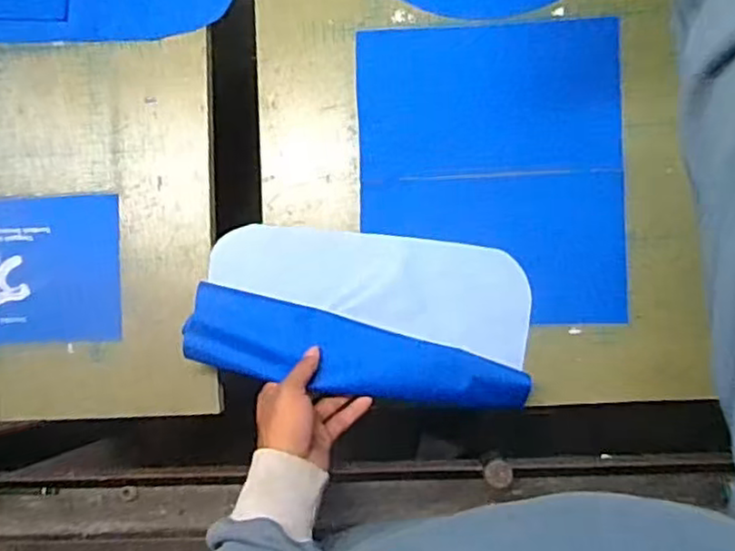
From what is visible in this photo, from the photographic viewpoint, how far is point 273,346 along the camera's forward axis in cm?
63.2

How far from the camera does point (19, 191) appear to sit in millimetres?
690

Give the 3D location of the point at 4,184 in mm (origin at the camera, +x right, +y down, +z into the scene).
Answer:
(-366, -91, 691)

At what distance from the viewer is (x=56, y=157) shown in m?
0.691

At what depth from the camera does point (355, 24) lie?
2.255 ft

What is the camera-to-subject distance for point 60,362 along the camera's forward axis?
2.202ft

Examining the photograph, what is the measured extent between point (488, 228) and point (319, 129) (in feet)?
0.637

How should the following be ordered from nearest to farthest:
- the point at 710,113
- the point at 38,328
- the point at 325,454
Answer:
the point at 710,113
the point at 325,454
the point at 38,328

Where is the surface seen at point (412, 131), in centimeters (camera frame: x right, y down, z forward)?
(4.5, -14.2, 68.7)

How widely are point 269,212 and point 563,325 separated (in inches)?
12.20

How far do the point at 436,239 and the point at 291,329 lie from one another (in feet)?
0.567

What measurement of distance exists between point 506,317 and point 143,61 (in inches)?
17.32

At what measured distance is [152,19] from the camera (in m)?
0.698

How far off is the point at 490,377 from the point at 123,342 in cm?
35.8

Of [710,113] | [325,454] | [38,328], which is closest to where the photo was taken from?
[710,113]

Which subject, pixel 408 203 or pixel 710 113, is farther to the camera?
pixel 408 203

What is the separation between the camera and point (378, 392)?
2.050ft

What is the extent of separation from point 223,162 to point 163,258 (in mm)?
112

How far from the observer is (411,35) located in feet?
2.257

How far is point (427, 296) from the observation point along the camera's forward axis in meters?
0.664

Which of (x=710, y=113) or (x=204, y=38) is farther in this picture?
(x=204, y=38)

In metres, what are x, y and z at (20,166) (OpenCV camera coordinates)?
(-0.349, -0.109, 0.691)
